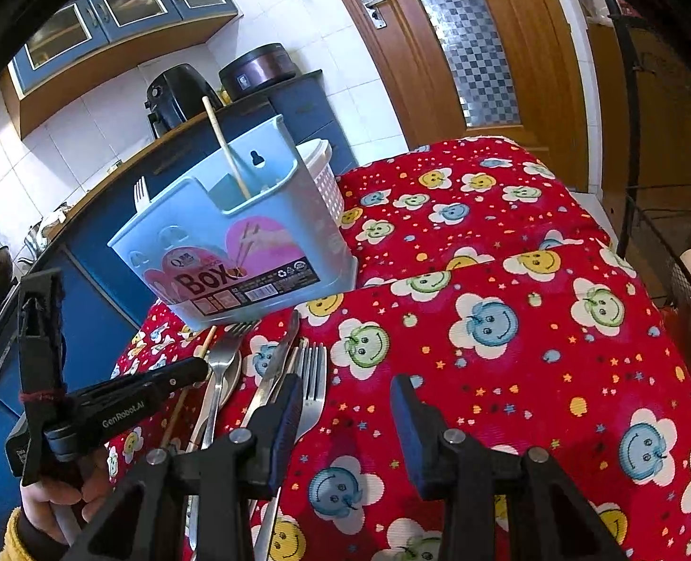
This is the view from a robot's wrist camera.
> How far back from the lens is the point at <474, 381>, in centimeters? Return JSON.
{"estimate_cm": 12.7}
> How far back from the lens is the point at <200, 457>, in centimeters? Return JSON.
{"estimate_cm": 6.6}
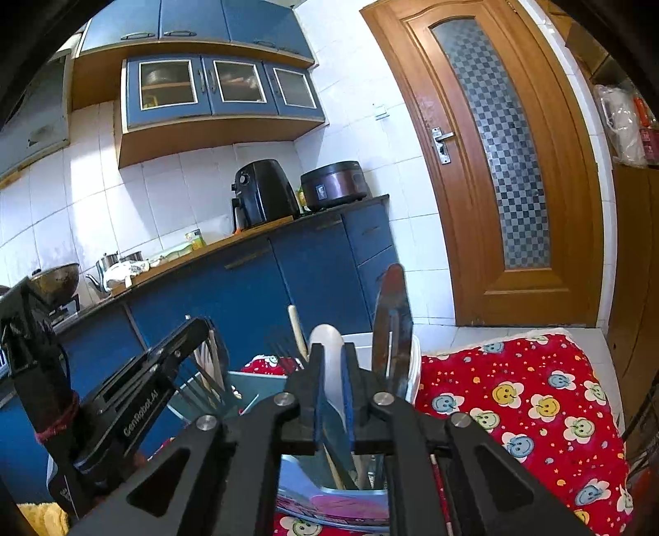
> How far back from the lens is the point at <506, 373>, in centimeters? Return JSON.
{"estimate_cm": 23.8}
> How far back from the lens is the point at <159, 287>, in centimeters? Return JSON.
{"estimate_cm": 49.9}
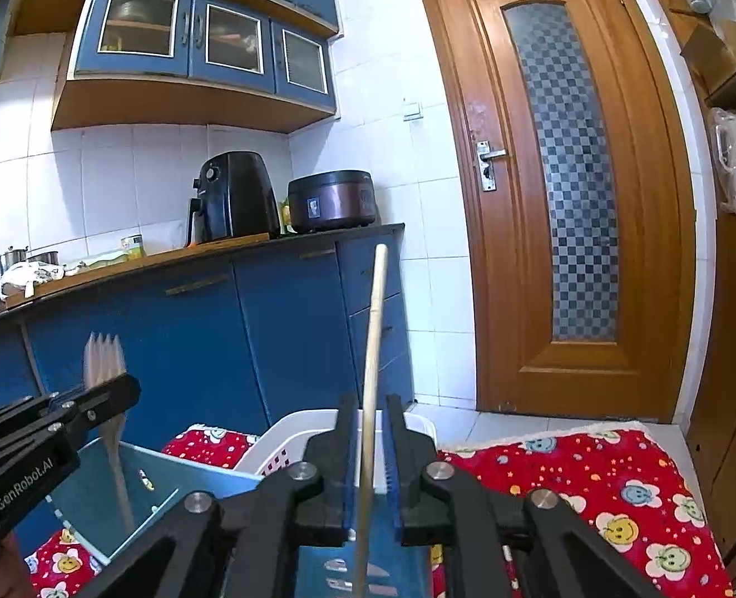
> How far back from the lens is the point at <449, 361>, in centimeters? Return JSON.
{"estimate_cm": 136.1}
> How far back from the lens is the point at <583, 248>, in centimeters? Return JSON.
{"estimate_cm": 98.1}
